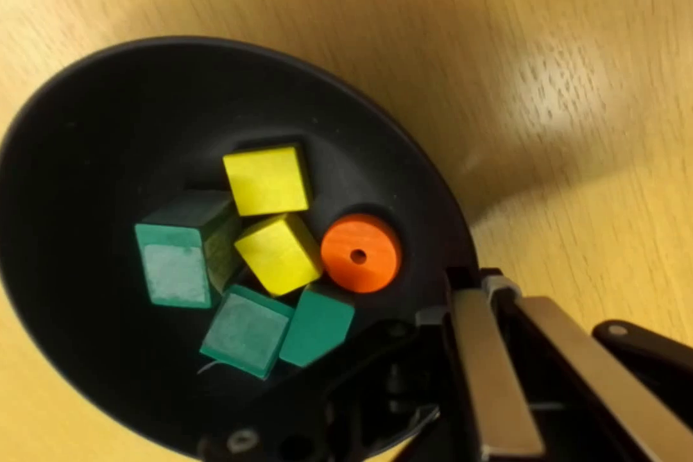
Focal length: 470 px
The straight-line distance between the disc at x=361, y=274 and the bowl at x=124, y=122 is 4.4 in.
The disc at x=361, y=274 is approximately 1.5 in in width.
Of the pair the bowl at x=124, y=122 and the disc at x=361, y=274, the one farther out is the disc.
